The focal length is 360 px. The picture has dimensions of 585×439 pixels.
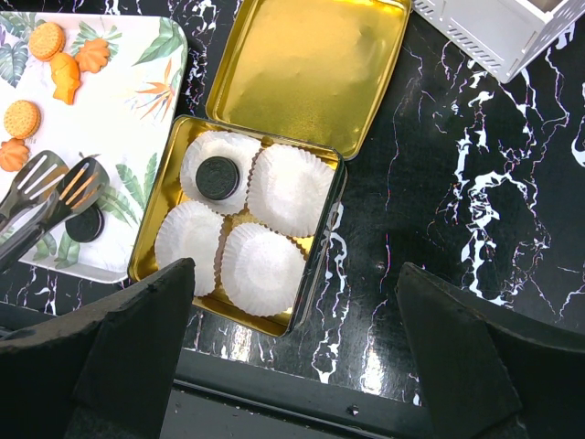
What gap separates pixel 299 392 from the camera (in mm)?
356

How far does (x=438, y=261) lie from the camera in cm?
32.2

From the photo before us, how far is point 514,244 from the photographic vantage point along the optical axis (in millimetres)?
308

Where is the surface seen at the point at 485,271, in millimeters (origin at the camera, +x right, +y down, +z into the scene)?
(166, 42, 312)

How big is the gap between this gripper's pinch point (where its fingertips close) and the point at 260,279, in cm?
21.0

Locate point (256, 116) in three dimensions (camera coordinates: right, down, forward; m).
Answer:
(-0.042, -0.113, 0.378)

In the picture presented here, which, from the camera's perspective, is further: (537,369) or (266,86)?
(266,86)

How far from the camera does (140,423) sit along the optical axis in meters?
0.100

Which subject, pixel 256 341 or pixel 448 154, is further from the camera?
pixel 256 341

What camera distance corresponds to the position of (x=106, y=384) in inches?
3.24

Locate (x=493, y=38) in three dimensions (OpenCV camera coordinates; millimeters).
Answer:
(162, -151, 290)

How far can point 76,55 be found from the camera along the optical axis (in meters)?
0.440

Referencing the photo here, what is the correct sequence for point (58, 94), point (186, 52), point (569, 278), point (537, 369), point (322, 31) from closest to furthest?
point (537, 369), point (569, 278), point (322, 31), point (186, 52), point (58, 94)

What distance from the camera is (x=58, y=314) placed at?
0.421 m

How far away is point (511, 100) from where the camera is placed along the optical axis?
31.9cm

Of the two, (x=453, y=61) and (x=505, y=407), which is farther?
(x=453, y=61)

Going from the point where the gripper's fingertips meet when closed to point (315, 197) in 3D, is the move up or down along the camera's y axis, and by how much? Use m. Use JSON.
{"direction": "up", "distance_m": 0.045}

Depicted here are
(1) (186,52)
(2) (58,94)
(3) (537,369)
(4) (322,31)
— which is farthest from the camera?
(2) (58,94)

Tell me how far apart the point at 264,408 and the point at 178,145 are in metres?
0.277

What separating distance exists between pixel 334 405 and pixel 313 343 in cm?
6.7

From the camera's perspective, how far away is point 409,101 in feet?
1.123

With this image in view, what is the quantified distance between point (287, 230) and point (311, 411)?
182mm

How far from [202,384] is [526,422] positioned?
369 millimetres

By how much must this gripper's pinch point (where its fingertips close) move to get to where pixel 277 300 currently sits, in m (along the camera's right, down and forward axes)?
(-0.016, 0.053, 0.190)

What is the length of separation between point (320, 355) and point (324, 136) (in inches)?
8.37

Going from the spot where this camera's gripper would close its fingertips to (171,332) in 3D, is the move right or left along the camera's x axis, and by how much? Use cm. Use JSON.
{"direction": "left", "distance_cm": 4.1}
